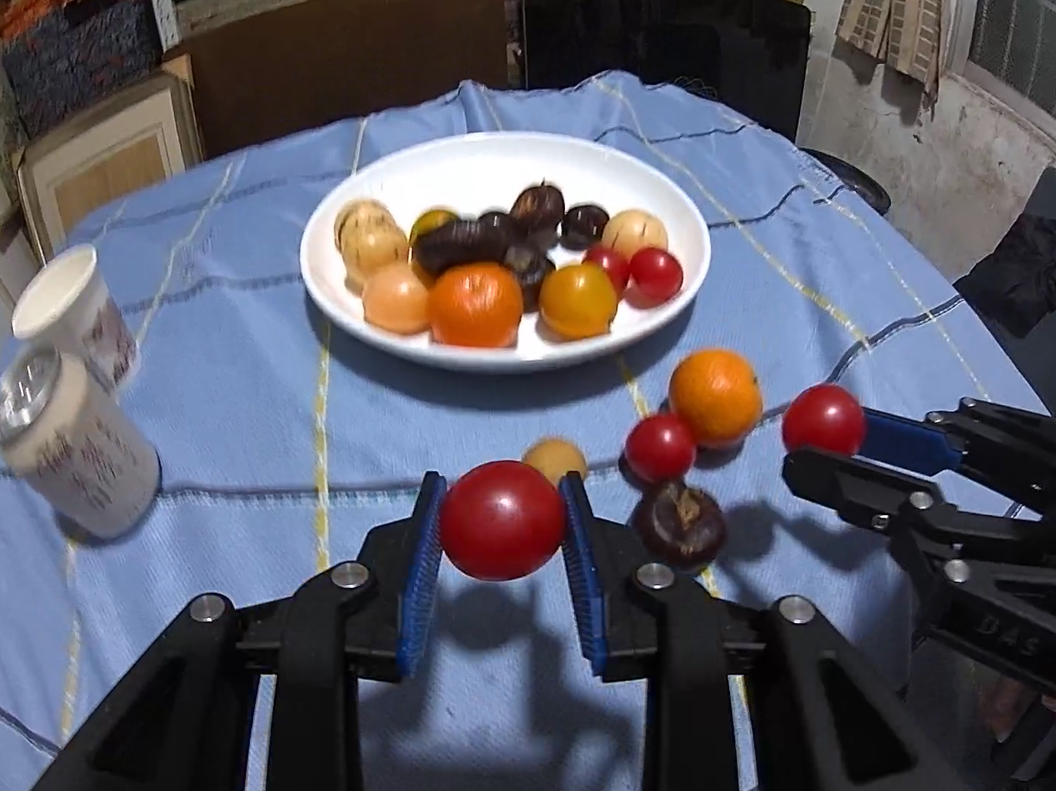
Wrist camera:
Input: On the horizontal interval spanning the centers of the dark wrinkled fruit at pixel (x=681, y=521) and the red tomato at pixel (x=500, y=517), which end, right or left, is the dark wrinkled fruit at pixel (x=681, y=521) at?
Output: Right
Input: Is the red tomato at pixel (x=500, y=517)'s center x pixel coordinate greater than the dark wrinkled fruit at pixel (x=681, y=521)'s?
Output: No
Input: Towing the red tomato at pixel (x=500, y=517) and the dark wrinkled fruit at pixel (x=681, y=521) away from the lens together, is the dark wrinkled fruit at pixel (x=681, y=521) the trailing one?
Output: No
